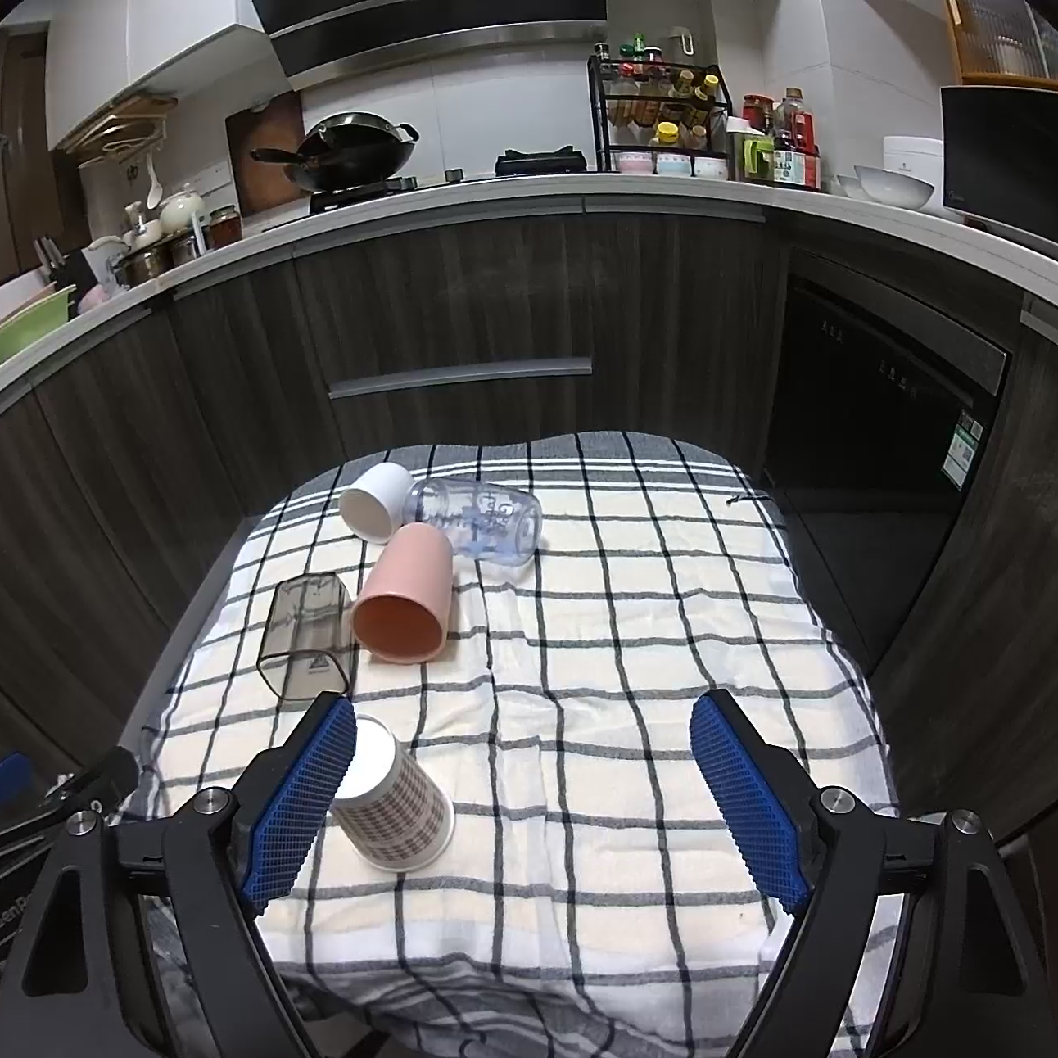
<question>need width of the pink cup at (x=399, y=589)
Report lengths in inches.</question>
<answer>Approximately 2.6 inches.</answer>
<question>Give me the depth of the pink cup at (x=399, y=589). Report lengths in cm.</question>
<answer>Approximately 35.2 centimetres.</answer>
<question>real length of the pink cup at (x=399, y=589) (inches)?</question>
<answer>Approximately 4.6 inches.</answer>
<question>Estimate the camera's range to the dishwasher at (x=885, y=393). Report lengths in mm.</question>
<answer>Approximately 546 millimetres.</answer>
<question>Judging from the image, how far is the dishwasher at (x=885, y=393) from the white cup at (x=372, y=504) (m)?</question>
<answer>Approximately 0.687 metres.</answer>
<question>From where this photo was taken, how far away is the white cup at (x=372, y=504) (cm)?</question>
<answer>Approximately 47.6 centimetres.</answer>
